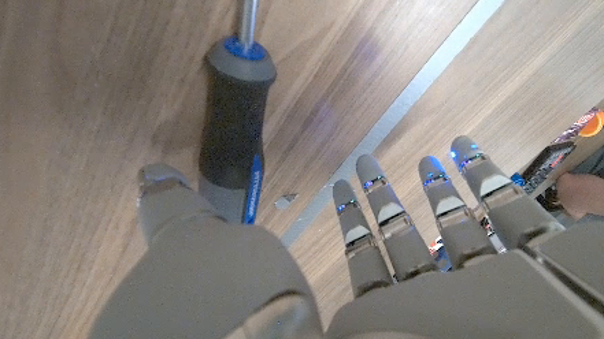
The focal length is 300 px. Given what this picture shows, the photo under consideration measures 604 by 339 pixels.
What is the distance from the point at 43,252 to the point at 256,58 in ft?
0.438

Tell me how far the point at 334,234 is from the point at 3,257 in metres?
0.183

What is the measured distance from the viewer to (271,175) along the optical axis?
0.176 metres

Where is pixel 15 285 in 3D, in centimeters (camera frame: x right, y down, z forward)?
(-13.7, 5.3, 16.8)

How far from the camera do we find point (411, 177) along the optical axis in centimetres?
22.7

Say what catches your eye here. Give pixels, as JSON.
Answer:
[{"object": "screwdriver", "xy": [234, 126]}]

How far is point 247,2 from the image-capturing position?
11.0 cm

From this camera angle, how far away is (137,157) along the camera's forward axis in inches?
5.62

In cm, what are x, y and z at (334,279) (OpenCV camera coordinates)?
(3.5, 10.5, 30.6)

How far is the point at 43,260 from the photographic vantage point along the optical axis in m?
0.163

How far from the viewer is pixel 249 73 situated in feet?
0.379

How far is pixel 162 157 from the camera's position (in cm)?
14.6

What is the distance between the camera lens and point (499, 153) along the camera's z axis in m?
0.256
